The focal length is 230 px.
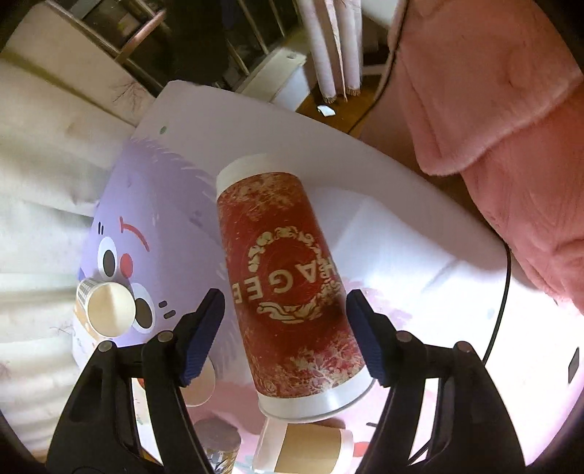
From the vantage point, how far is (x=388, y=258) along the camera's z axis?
0.202m

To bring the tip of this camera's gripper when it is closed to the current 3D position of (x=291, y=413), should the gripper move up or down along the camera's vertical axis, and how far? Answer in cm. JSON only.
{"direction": "down", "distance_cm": 7.6}

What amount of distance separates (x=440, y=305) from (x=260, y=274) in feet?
0.616

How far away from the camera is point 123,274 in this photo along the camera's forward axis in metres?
0.292

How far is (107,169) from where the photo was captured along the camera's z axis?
0.281 m

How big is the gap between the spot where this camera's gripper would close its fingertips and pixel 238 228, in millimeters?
50

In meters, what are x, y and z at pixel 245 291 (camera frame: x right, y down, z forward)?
(-0.026, 0.038, 0.132)

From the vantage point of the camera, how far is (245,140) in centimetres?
25.5

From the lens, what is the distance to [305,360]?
11.1 cm

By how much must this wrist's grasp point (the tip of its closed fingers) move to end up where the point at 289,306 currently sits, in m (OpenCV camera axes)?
(0.001, 0.008, -0.009)

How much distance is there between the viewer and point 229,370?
231mm

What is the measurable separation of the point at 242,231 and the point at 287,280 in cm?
4.3

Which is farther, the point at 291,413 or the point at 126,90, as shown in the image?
the point at 126,90

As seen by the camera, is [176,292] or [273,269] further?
[176,292]

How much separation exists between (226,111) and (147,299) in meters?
0.293

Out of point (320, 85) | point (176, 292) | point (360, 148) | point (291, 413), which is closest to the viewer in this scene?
point (291, 413)

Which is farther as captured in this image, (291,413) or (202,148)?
(202,148)

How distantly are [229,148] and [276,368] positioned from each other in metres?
0.243

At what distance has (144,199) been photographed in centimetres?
29.1

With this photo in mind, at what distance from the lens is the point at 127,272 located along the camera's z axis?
0.290 meters

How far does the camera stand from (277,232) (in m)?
0.136

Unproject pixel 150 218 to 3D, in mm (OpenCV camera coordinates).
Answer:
(-201, -18, 283)

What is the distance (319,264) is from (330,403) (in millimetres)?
88

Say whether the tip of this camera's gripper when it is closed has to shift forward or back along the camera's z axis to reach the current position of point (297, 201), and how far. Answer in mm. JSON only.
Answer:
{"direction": "forward", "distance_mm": 22}

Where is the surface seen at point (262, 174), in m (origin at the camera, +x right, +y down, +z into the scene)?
(-0.018, -0.040, 0.154)

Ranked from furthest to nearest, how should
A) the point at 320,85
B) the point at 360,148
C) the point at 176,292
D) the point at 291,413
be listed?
the point at 320,85 > the point at 176,292 > the point at 360,148 > the point at 291,413

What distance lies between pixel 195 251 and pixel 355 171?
206 millimetres
